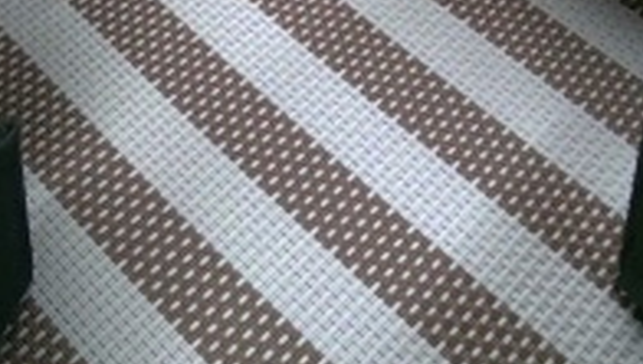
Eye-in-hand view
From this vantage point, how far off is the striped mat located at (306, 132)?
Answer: Approx. 4.3 inches
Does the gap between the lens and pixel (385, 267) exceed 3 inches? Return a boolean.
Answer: True
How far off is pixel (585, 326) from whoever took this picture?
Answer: Approx. 4.0 inches
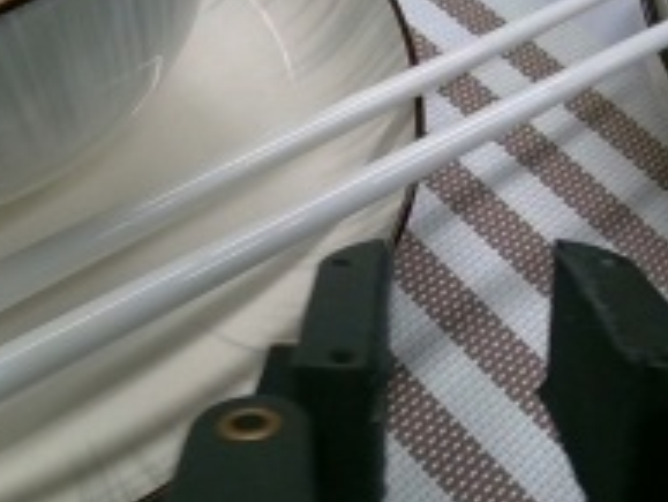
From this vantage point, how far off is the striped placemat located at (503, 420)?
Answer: Approx. 5.5 inches
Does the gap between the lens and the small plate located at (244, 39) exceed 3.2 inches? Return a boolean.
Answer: True
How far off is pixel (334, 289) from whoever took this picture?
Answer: Approx. 3.4 inches
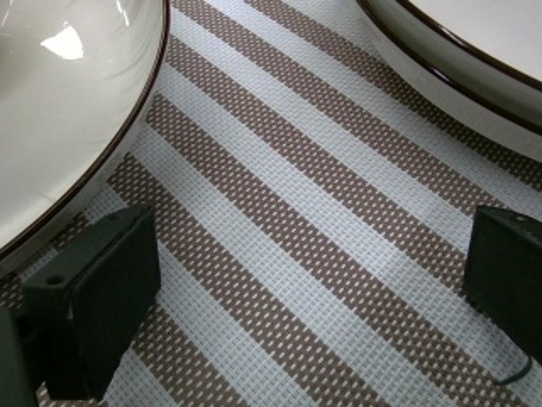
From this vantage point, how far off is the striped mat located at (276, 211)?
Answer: Approx. 4.3 inches
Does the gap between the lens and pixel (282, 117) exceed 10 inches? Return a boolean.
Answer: False
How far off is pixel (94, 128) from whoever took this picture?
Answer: Approx. 4.4 inches
